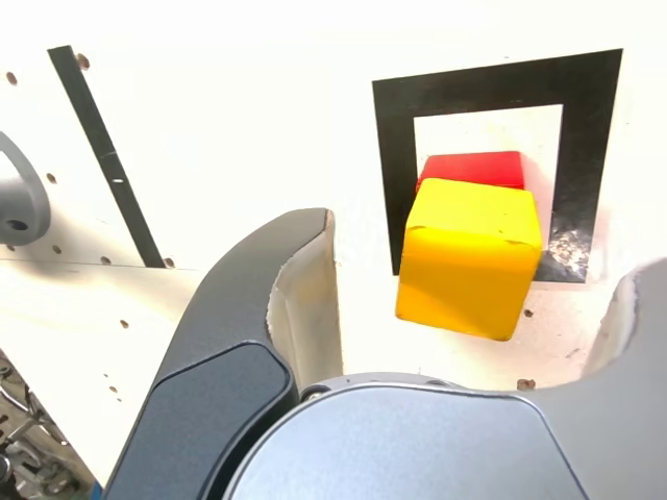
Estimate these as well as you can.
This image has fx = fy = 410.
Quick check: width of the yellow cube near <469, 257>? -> About 3.9 centimetres
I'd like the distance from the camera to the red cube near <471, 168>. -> About 17.3 centimetres
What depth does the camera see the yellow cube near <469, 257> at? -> About 12.4 centimetres
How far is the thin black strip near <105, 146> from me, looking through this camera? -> About 25.9 centimetres
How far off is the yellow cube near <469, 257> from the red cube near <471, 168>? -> About 6.4 centimetres
